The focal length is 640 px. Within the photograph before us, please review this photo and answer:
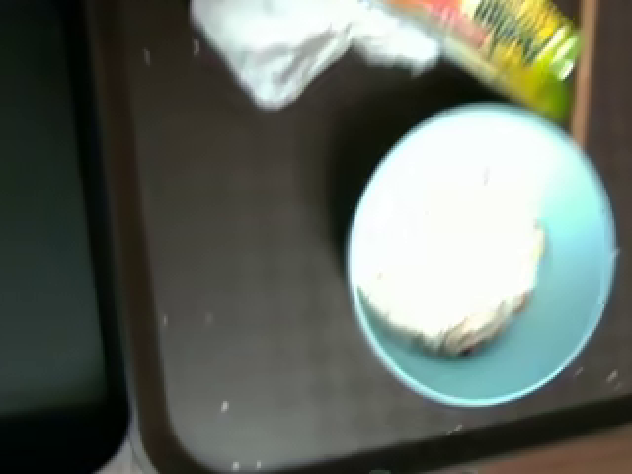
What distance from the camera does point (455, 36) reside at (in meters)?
0.266

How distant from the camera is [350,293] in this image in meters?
0.277

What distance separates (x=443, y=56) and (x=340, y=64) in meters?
0.048

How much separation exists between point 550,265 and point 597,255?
0.025 meters

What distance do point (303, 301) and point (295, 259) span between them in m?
0.018

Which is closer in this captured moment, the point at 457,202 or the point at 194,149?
the point at 194,149

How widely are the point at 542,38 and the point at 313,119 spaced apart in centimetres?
10.9

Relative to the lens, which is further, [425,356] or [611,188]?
[611,188]

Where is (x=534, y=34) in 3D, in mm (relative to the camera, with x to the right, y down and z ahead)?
(97, -90, 279)

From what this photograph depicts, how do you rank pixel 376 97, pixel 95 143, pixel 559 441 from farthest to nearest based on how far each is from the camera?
pixel 559 441 > pixel 376 97 > pixel 95 143

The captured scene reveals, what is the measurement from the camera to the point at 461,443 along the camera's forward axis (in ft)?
0.968

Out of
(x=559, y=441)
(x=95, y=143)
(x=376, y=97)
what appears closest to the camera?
(x=95, y=143)

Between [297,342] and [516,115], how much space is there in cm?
13.6

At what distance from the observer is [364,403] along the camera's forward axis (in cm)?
28.4

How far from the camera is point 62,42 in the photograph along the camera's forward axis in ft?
0.847

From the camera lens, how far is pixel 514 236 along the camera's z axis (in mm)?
296

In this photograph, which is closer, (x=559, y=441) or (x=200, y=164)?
(x=200, y=164)

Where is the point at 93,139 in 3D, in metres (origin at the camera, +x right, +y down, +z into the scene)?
(-0.081, -0.036, 0.259)

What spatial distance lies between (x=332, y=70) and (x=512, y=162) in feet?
0.293

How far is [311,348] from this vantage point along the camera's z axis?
27.8cm

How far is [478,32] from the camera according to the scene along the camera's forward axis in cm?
27.2

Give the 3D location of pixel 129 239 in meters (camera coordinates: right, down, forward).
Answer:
(-0.070, 0.002, 0.260)

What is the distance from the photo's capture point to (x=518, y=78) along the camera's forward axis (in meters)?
0.280
